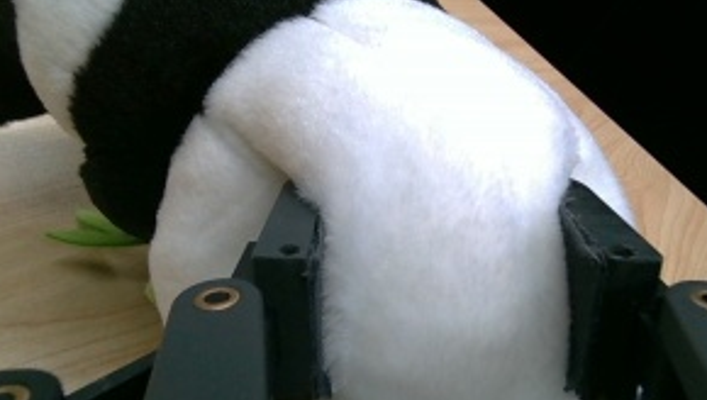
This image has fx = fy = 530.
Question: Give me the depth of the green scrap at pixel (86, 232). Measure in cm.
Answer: 19.8

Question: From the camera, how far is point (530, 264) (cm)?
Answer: 8.4

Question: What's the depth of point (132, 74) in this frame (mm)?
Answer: 104

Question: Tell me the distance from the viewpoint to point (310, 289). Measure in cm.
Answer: 7.8

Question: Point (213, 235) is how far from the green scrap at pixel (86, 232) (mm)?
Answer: 119

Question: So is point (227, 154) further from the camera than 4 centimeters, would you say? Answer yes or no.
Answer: yes

